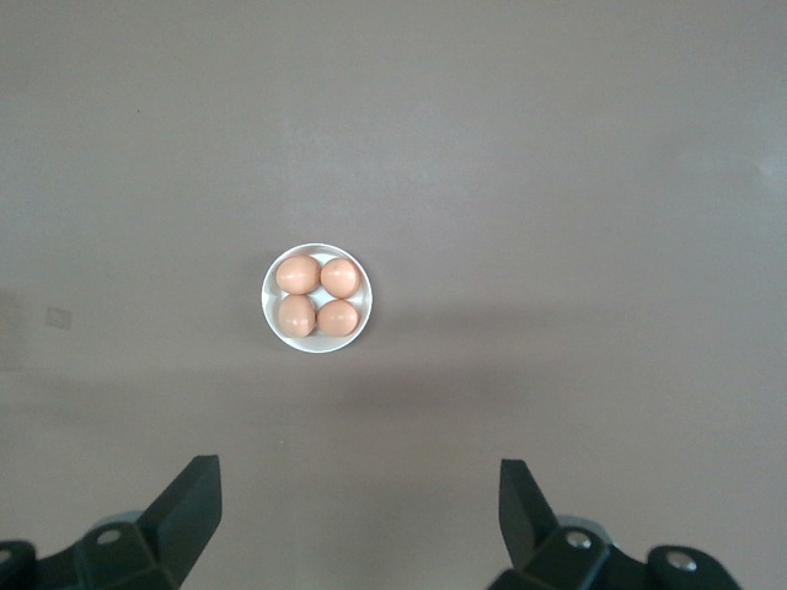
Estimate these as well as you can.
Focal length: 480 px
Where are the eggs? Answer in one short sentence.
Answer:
The eggs are in the bowl.
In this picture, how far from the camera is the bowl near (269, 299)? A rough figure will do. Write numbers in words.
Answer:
Fifty-two centimetres.
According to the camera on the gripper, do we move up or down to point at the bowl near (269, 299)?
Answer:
Up.
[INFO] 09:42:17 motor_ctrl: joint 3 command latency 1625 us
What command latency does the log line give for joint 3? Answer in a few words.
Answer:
1625 us
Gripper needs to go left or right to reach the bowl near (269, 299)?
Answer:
Left.
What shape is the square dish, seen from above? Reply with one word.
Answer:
Round
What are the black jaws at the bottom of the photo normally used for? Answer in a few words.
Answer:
Gripping and picking things up
